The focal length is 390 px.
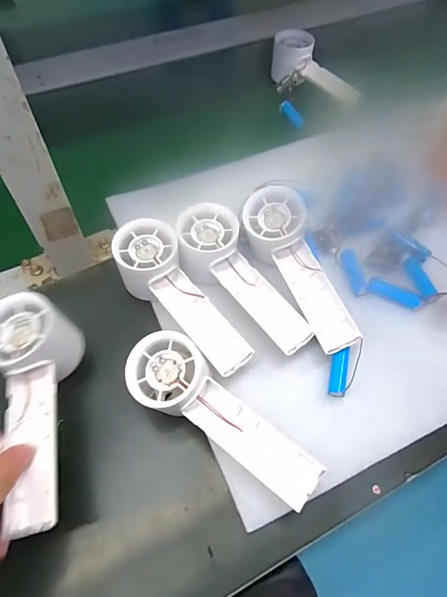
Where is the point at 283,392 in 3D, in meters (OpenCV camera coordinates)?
(0.052, 0.081, 0.337)

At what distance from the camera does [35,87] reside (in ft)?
1.855

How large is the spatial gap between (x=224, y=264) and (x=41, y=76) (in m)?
0.482

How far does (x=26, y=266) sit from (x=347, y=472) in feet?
1.164

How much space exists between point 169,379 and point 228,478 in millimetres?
89

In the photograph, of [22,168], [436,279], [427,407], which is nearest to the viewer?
[22,168]

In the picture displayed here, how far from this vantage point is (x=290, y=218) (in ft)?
1.181

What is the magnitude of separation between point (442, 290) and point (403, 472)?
0.171 m

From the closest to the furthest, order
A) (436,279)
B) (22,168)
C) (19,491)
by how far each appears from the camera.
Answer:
(19,491)
(22,168)
(436,279)

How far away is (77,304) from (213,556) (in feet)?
0.834

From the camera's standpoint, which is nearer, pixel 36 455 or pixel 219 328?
pixel 36 455

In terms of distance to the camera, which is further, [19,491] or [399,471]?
[399,471]

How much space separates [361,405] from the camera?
0.328m

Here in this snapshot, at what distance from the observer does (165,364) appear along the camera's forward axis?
11.81 inches

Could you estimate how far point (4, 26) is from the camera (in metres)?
0.761

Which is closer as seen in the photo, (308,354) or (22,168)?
(22,168)

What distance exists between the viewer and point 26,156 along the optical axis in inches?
11.30

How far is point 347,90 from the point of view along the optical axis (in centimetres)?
59.0

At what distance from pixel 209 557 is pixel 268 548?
1.71 inches

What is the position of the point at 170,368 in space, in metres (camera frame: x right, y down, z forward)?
(-0.040, 0.053, 0.297)

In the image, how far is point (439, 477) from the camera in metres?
1.056

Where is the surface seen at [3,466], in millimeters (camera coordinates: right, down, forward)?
(-138, 105, 243)

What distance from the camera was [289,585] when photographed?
1.441 feet
